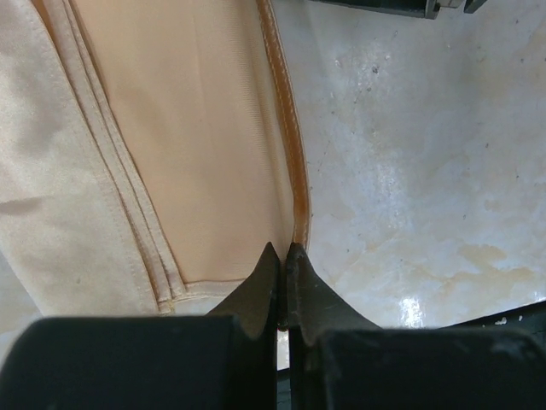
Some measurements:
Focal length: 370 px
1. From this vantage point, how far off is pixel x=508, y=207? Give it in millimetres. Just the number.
202
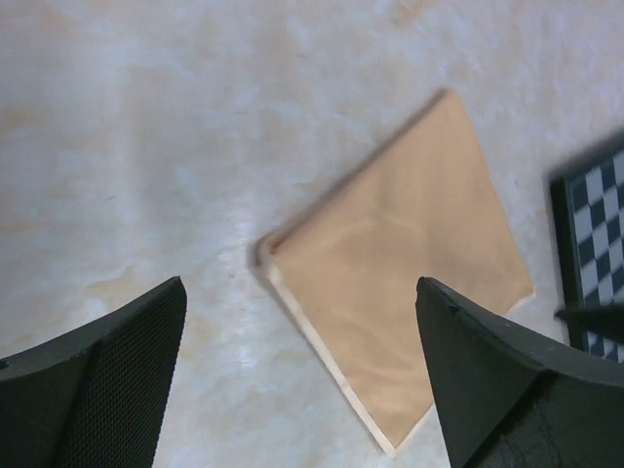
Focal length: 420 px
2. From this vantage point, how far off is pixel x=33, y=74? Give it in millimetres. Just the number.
216
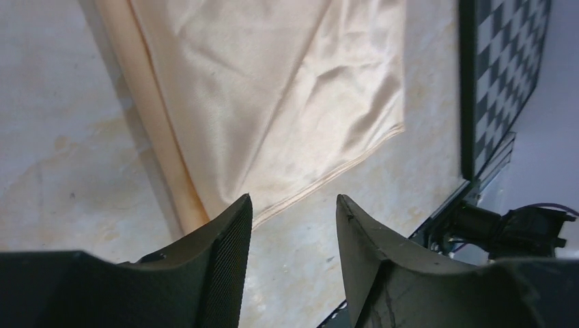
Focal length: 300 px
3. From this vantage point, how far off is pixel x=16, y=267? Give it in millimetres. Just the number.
32
